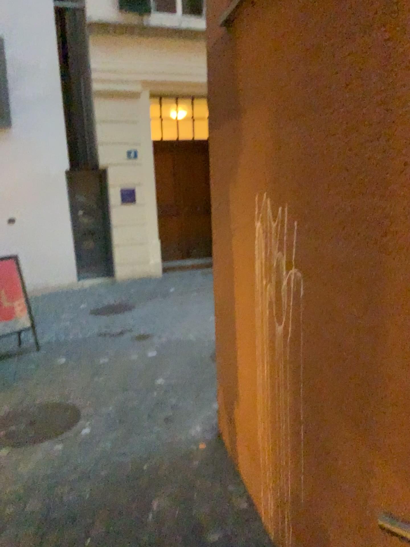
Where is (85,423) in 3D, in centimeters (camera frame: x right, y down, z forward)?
(-89, 117, 342)

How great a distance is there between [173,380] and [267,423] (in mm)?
2121

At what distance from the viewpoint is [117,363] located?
464 cm

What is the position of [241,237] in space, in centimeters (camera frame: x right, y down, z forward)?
(19, -15, 228)

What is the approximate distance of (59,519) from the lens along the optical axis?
7.93 ft

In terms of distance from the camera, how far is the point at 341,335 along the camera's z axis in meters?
1.37

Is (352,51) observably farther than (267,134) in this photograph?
No

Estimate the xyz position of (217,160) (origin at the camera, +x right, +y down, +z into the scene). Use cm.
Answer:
(8, -59, 252)

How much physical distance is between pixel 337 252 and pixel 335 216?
0.35 ft

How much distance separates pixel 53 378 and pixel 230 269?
8.86 feet

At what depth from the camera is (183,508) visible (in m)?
2.45

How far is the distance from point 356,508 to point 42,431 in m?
2.63

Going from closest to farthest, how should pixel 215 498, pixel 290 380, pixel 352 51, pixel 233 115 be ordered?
pixel 352 51, pixel 290 380, pixel 233 115, pixel 215 498

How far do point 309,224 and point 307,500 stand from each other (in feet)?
3.41

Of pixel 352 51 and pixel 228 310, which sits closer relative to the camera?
pixel 352 51

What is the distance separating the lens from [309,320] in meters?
1.58

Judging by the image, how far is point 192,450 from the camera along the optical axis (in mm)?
2982

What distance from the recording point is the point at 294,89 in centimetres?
155

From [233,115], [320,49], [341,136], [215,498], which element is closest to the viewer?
[341,136]

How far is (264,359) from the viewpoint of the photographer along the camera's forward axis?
6.72ft

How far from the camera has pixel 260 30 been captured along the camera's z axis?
6.02ft

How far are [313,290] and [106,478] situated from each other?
194cm

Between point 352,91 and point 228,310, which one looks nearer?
point 352,91
